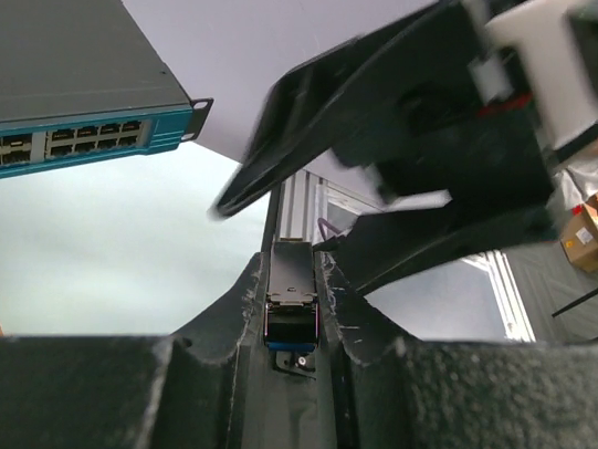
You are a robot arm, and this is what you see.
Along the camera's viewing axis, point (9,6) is 26.4 cm out.
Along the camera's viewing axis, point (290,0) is 61.8 cm out.
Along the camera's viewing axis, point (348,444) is 6.2 cm out.
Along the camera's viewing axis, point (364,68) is 16.4 cm out.
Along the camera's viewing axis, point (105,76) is 26.8 cm out.
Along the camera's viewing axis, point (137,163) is 65.7 cm out.
